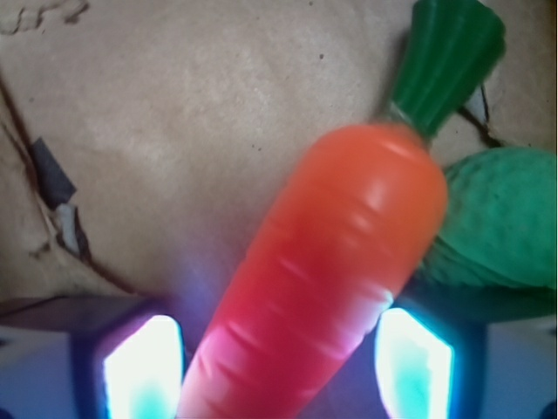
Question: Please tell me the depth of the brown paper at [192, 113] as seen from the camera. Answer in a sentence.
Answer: The distance from the camera to the brown paper at [192, 113] is 61 millimetres.

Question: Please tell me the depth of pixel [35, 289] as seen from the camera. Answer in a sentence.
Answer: The distance from the camera to pixel [35, 289] is 61 millimetres.

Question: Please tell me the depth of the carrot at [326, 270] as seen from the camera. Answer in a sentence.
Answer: The distance from the camera to the carrot at [326, 270] is 55 millimetres.

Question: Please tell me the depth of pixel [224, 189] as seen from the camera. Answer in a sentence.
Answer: The distance from the camera to pixel [224, 189] is 64 millimetres.

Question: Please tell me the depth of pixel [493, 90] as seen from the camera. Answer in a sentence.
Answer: The distance from the camera to pixel [493, 90] is 67 millimetres.

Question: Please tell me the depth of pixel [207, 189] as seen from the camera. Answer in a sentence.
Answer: The distance from the camera to pixel [207, 189] is 64 millimetres.

